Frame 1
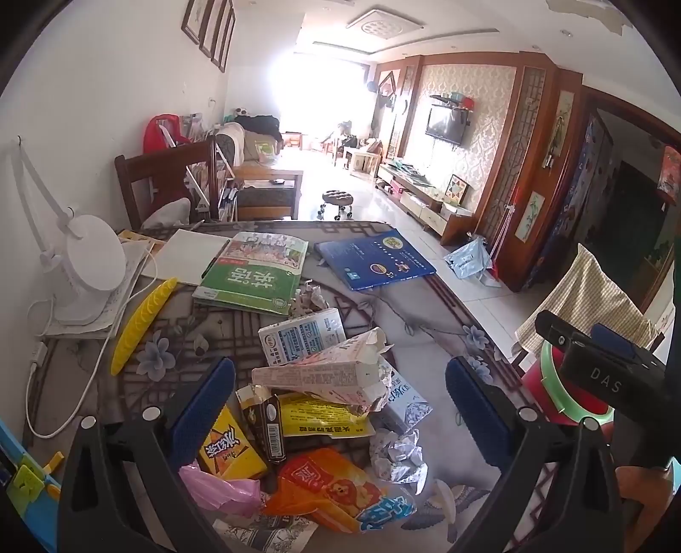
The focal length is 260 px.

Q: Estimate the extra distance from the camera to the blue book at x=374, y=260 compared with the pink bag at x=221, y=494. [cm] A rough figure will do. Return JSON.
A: {"estimate_cm": 46}
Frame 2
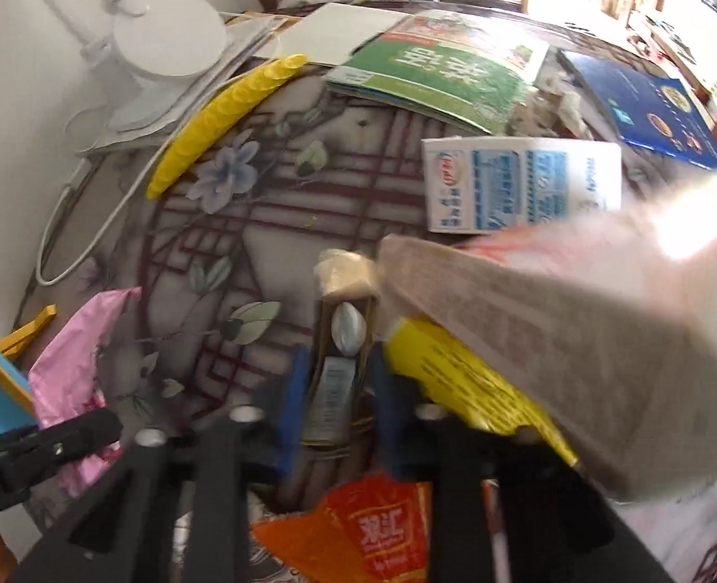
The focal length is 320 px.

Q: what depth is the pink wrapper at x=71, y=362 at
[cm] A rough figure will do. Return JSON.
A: {"estimate_cm": 11}
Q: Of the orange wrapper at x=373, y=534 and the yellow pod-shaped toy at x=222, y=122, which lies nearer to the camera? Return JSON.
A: {"estimate": "orange wrapper"}
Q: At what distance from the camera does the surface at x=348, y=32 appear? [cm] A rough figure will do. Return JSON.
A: {"estimate_cm": 31}
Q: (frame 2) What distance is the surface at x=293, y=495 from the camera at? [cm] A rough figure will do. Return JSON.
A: {"estimate_cm": 15}
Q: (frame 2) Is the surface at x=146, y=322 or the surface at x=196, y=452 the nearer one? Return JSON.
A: {"estimate": "surface at x=196, y=452"}
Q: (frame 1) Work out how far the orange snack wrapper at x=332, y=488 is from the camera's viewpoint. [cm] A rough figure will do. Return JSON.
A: {"estimate_cm": 19}
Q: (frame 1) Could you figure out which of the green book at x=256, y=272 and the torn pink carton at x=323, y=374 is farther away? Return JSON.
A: {"estimate": "green book"}
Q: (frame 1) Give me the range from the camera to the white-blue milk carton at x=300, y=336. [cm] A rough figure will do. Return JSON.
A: {"estimate_cm": 33}
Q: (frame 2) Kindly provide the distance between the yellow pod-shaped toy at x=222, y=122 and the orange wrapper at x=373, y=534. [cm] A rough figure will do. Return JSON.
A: {"estimate_cm": 33}
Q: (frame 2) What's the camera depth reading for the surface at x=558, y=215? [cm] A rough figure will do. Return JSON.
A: {"estimate_cm": 14}
